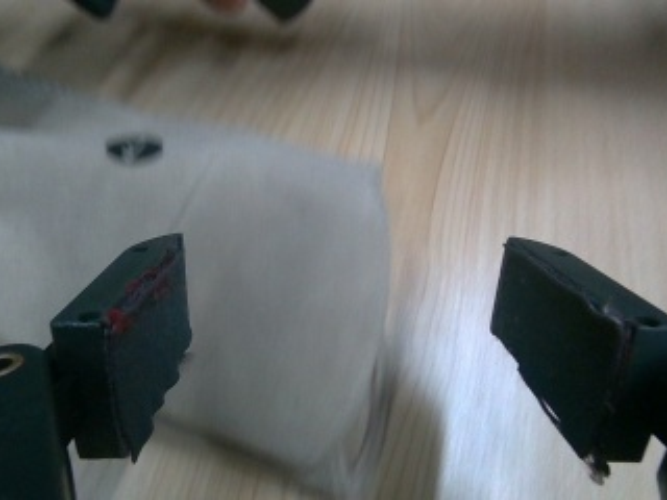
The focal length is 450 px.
Question: quick check: the spot at pixel (507, 101) or the spot at pixel (292, 294) closer to cam?
Answer: spot at pixel (292, 294)

Question: I want the one farther from the camera, the spot at pixel (96, 321) or the spot at pixel (161, 113).
Answer: spot at pixel (161, 113)

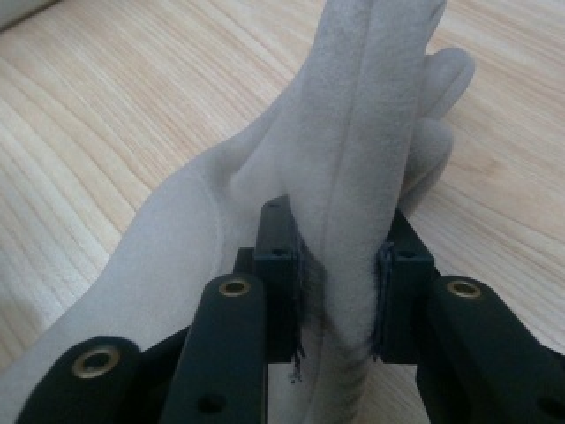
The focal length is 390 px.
Question: quick check: the spot at pixel (76, 83) or the spot at pixel (301, 253) closer to cam?
Answer: spot at pixel (301, 253)

Question: I want the one farther from the camera, the spot at pixel (295, 188) or the spot at pixel (299, 52).
Answer: spot at pixel (299, 52)

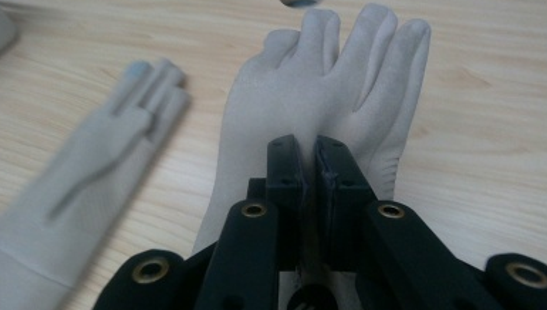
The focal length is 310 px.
Question: quick check: the spot at pixel (392, 152) or the spot at pixel (90, 195) closer to cam?
Answer: spot at pixel (392, 152)

Question: I want the one farther from the camera, the spot at pixel (61, 155) or the spot at pixel (43, 91).
Answer: spot at pixel (43, 91)

